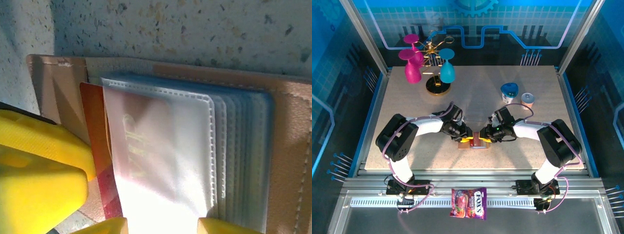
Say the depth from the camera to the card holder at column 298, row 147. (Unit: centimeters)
6.9 centimetres from the camera.
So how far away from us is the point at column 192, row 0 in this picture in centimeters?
I'd estimate 8.4 centimetres.
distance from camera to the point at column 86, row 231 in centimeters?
Around 7.7 centimetres.
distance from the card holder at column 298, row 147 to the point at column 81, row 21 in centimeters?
Close to 11.1 centimetres.
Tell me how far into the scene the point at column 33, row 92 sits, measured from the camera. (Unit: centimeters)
I'd estimate 21.5 centimetres.
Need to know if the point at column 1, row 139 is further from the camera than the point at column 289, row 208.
yes
